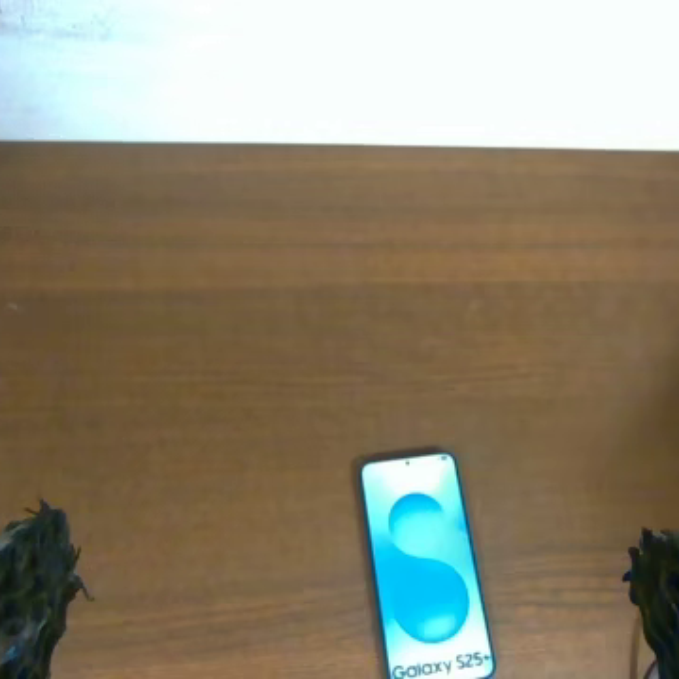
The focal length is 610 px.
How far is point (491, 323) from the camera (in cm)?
53.2
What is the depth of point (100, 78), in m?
0.490
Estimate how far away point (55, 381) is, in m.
0.472
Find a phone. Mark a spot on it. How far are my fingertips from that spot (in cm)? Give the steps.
Where the fingertips would meet: at (358, 557), depth ≈ 9.5 cm
Phone: at (421, 544), depth ≈ 44.9 cm
Ahead = object depth − fingertip depth = 44.9 − 9.5 = 35.4 cm
Right of the fingertips ≈ 4.2 cm
Down from the fingertips ≈ 11.5 cm
Total distance = √(ahead² + right² + down²) = √(35.4² + 4.2² + 11.5²) = 37.5 cm
